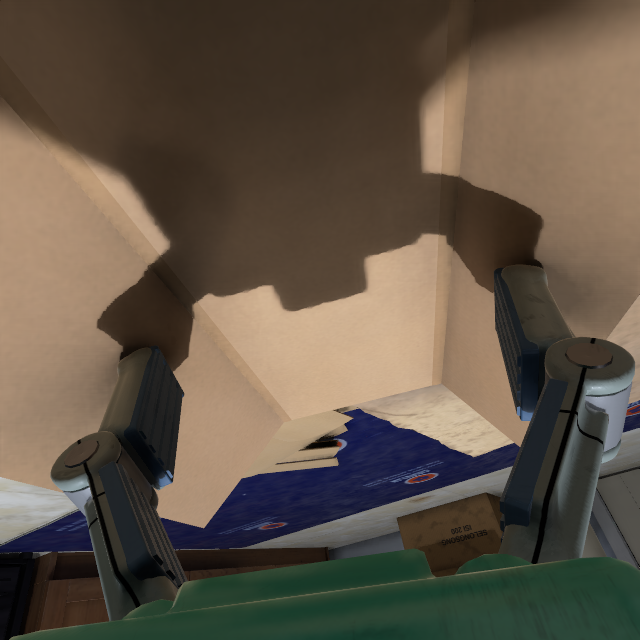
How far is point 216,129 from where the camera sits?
3.65 inches

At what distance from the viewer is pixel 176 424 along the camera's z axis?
0.402 feet

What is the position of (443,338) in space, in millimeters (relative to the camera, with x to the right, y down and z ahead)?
(60, 9, 191)

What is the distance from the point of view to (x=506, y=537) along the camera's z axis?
0.197 feet

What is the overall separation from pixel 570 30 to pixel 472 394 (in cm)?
17.0

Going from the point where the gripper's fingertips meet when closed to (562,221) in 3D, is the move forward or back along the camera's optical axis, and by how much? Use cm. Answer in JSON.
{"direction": "back", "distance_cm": 2.9}

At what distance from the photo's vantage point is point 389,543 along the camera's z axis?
210.4cm

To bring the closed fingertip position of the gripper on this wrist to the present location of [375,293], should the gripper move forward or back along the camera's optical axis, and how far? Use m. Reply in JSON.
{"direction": "forward", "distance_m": 0.027}

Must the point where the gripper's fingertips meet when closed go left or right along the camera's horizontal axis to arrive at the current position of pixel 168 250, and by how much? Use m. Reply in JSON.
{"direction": "left", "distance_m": 0.048}

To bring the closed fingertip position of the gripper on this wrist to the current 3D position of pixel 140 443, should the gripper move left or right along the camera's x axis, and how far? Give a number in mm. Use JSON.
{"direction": "left", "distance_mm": 47}

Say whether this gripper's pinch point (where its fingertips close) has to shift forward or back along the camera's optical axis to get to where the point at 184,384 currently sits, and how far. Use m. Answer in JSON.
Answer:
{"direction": "forward", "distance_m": 0.031}

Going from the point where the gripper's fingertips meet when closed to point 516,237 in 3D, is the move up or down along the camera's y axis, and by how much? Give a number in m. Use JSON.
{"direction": "up", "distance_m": 0.031}

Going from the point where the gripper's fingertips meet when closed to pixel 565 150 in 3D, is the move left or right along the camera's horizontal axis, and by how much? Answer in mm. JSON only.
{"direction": "right", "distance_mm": 52}

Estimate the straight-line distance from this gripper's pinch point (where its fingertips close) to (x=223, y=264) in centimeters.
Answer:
4.2

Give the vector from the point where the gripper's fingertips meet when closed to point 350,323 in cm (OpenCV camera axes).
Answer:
(1.1, -0.6, 4.1)

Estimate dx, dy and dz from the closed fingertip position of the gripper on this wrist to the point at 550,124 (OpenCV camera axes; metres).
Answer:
(0.048, -0.050, -0.042)

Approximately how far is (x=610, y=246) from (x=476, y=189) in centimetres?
3.7

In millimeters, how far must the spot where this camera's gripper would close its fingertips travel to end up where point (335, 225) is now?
38

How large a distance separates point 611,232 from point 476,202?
0.121ft

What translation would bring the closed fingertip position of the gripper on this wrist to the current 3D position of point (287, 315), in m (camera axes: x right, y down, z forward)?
(-0.015, -0.009, 0.029)
